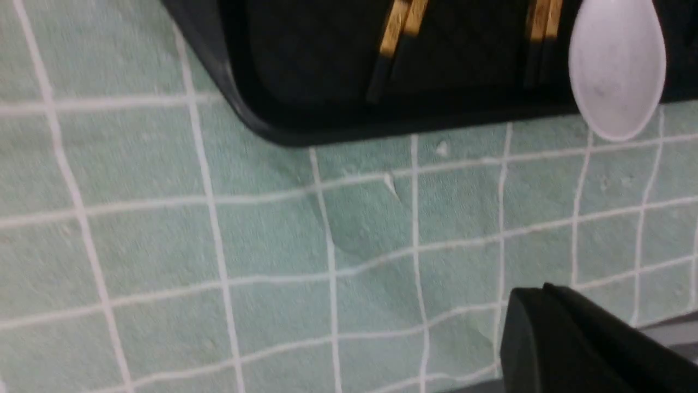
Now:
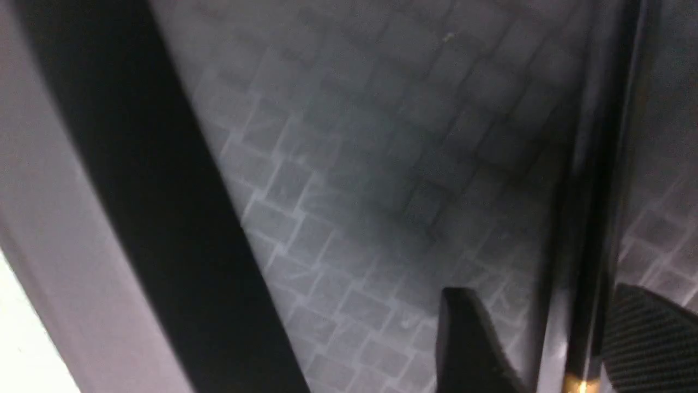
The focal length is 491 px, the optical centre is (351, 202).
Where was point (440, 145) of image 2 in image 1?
out of view
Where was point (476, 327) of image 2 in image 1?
on the gripper
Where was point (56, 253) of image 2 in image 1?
out of view
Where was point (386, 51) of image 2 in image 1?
out of view
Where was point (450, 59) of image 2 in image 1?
out of view
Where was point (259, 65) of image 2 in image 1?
out of view
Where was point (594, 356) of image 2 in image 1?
on the gripper
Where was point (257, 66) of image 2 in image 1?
out of view
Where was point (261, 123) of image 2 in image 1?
out of view
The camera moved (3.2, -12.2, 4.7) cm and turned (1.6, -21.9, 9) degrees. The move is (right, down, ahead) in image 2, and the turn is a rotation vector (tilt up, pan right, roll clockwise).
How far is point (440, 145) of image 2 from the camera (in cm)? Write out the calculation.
Same point in image 1: out of view, so can't triangulate
Estimated depth ≈ 12.1 cm
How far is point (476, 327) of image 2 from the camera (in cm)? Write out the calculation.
Same point in image 1: it moves with the camera, so can't triangulate
Estimated depth ≈ 9.7 cm
